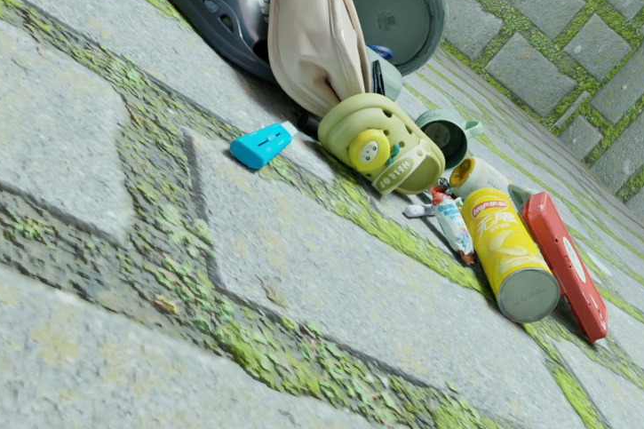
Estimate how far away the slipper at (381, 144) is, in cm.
93.4
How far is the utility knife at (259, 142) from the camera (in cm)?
79.5
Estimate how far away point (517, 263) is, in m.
0.941
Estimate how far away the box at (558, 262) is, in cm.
108.6
